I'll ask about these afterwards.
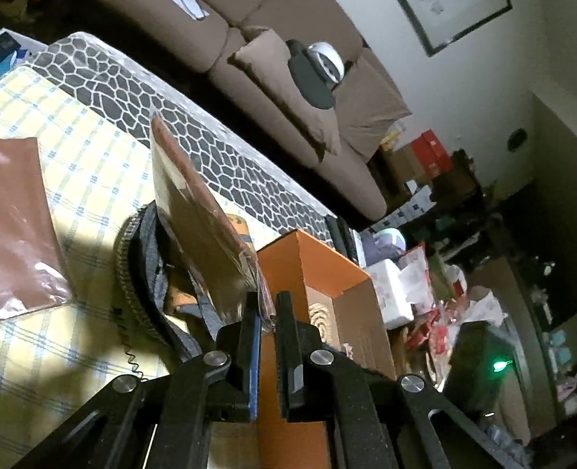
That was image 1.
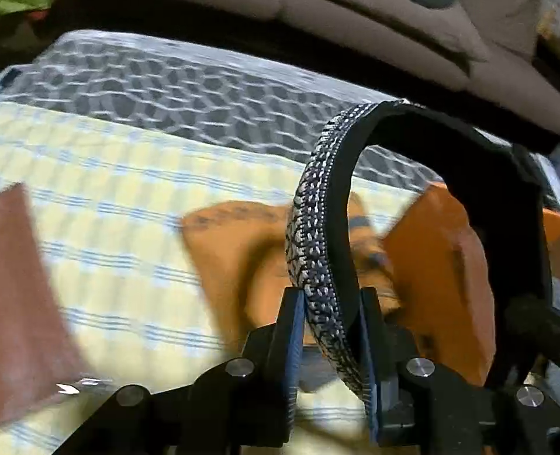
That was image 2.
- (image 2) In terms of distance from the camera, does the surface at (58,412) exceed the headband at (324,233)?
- yes
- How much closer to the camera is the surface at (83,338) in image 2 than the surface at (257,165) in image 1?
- 387mm
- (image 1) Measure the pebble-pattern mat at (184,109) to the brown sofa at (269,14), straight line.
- about 1108mm
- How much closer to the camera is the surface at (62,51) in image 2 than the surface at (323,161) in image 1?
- 883mm
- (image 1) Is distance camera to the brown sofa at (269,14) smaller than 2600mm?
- yes
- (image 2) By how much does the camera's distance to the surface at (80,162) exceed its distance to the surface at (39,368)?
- about 103mm
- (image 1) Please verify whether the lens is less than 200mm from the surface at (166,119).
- no
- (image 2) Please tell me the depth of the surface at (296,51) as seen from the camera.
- about 885mm
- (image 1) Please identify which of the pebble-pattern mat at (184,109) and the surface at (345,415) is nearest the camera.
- the surface at (345,415)
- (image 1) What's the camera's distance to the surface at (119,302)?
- about 227mm
